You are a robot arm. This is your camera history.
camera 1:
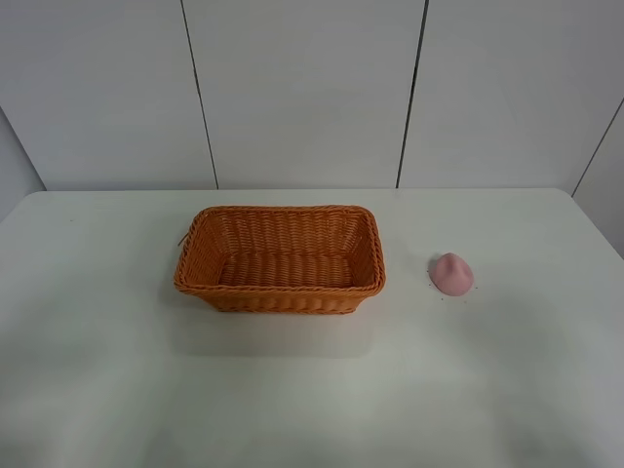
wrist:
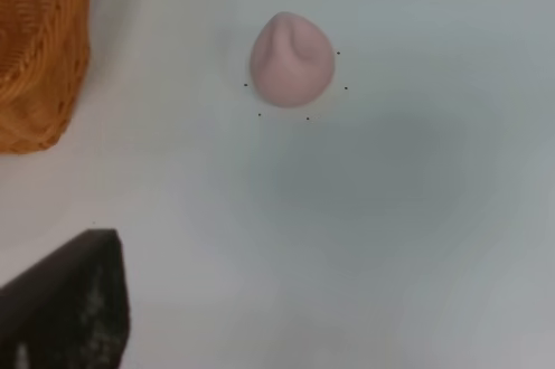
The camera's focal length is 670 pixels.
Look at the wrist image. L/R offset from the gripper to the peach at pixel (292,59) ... Left 4.8 centimetres.
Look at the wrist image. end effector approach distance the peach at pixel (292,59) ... 35.0 centimetres.
